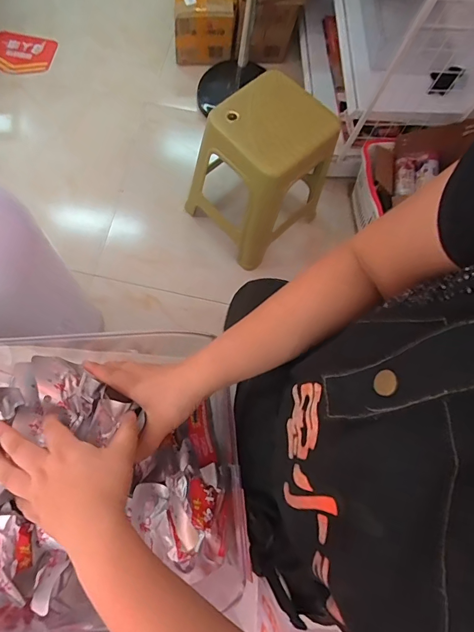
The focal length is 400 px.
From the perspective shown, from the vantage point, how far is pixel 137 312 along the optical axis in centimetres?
127.9

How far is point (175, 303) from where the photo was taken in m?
1.295

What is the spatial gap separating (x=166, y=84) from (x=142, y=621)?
163.3 cm

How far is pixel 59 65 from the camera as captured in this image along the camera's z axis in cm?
149.9

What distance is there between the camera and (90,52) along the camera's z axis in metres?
1.583

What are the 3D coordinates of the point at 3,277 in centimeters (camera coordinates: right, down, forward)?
(-44.2, -7.2, 69.4)

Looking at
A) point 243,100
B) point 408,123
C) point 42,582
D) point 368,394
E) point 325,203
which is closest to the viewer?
point 368,394

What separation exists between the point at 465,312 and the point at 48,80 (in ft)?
5.854

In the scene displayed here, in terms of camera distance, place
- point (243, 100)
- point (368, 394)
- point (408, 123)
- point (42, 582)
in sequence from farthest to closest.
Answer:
1. point (408, 123)
2. point (243, 100)
3. point (42, 582)
4. point (368, 394)

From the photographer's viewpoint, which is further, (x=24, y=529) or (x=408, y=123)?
(x=408, y=123)

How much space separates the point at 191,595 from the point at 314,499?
0.114m

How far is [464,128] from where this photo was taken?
1203mm

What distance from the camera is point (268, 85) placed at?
1.017 m

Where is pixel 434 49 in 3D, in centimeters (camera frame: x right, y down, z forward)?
(46.8, -64.7, 103.5)

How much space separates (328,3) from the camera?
4.763 ft

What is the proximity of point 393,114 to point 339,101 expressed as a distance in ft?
0.833

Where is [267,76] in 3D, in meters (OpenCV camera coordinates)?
(0.069, -0.606, 1.020)

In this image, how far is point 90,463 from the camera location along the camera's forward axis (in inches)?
12.52

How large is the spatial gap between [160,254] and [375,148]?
0.729 m

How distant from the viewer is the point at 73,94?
59.77 inches

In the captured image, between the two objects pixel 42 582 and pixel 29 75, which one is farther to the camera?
pixel 29 75

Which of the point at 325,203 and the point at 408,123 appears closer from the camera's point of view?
the point at 408,123

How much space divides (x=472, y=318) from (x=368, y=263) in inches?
5.73
